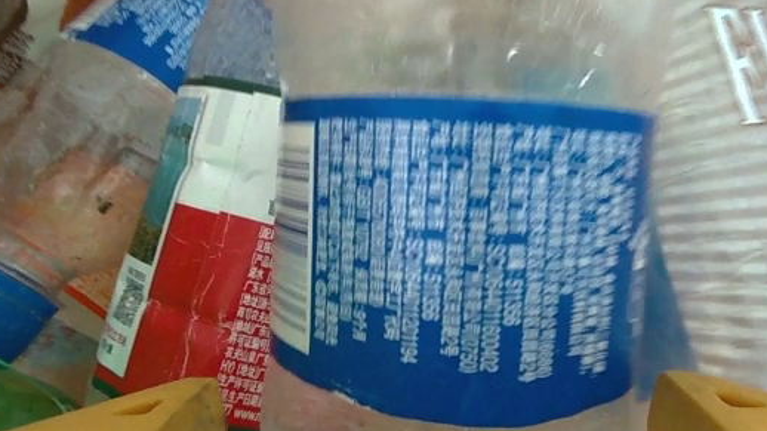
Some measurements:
Operator: From the wrist camera view, how far is the blue label located at (150, 15) from the fingertips? Use inches. Use a full sentence.
Robot: Distance from the claw tips to the blue label located at (150, 15) is estimated at 4.8 inches.
